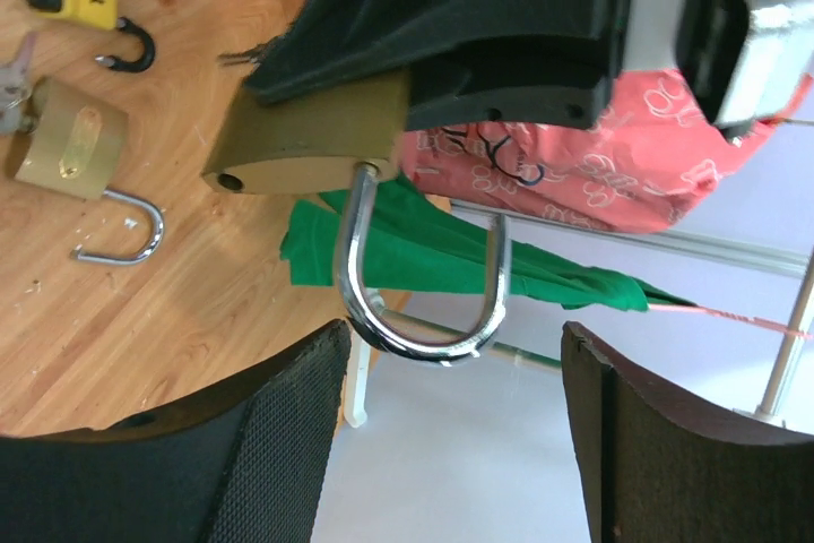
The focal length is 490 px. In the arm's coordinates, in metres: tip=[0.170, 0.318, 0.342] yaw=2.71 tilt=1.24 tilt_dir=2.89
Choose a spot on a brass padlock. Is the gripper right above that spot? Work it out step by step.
Brass padlock: pixel (291, 147)
Spot straight below the gripper: (455, 332)
Gap right in the picture ≈ 0.022 m (as if seen from straight overhead; perspective puts the point's pixel left of the landing spot)
Gap up in the picture ≈ 0.041 m
Picture right, in the arm's axes = (cos(yaw), sin(yaw)) = (cos(2.71), sin(2.71)) = (-0.908, 0.418)
Picture up, in the arm's axes = (-sin(yaw), cos(yaw)) = (-0.418, -0.908)
Move = gap right × picture right + gap up × picture up = 0.022 × (-0.908, 0.418) + 0.041 × (-0.418, -0.908) = (-0.037, -0.028) m
Target = tip + move = (0.170, 0.318) + (-0.037, -0.028) = (0.133, 0.290) m
Distance to move = √((-0.037)² + (-0.028)²) = 0.046 m
Lined up (within 0.02 m)? 0.046 ≥ 0.02, so no
